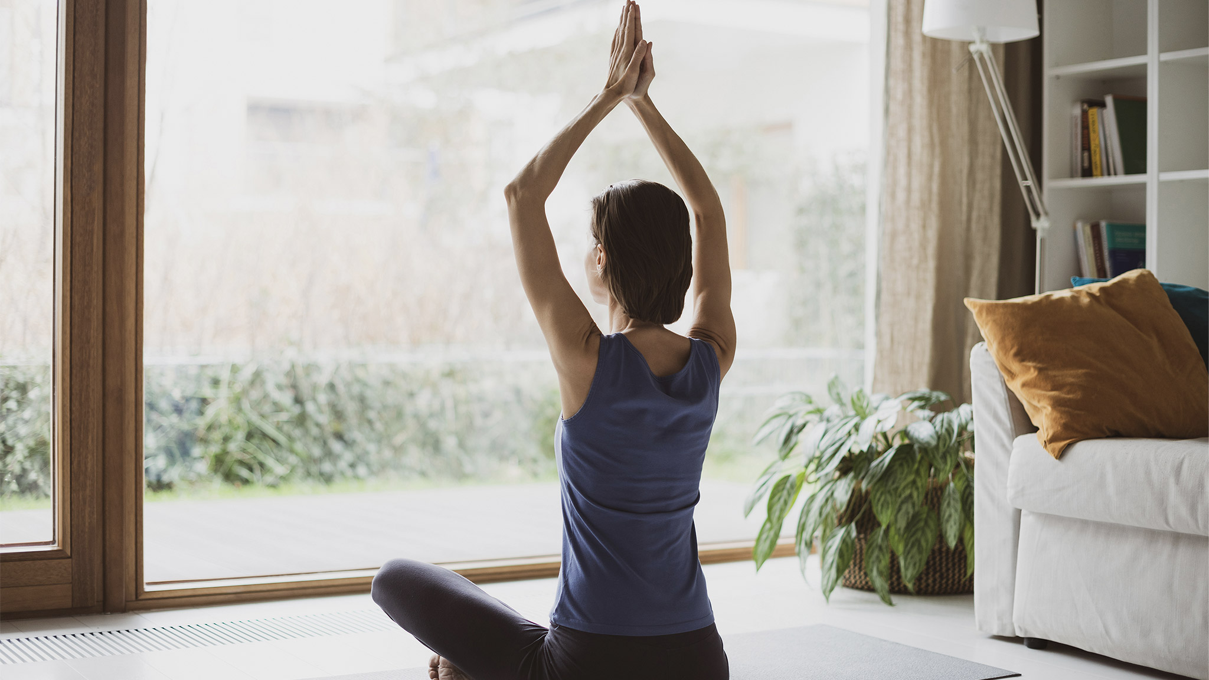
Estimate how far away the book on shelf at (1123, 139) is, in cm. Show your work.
Edge pixels: (1124, 95), (1124, 174)
Real size: about 25.3 cm
Size in pixels = 174 - 95 = 79 px
Focal length: about 1130 px
Distance = focal length * real size / size in pixels = 1130 * 25.3 / 79 = 361.9 cm
